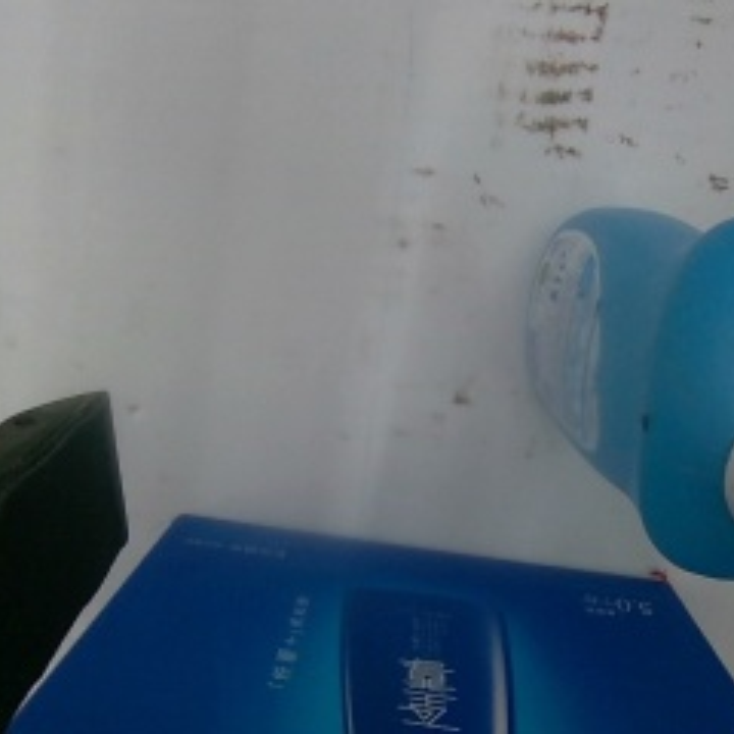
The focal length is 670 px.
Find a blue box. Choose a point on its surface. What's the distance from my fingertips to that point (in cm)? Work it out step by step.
Where the fingertips would meet: pixel (433, 411), depth: about 11.4 cm
Blue box: pixel (270, 631), depth: about 24.9 cm
Forward = object depth - fingertip depth = 24.9 - 11.4 = 13.5 cm
Right of the fingertips: about -4.9 cm
Down from the fingertips: about 9.2 cm
Distance = sqrt(forward^2 + right^2 + down^2) = sqrt(13.5^2 + (-4.9)^2 + 9.2^2) = 17.1 cm
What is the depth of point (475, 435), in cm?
31.4
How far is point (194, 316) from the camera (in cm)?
30.6
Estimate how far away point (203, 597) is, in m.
0.26
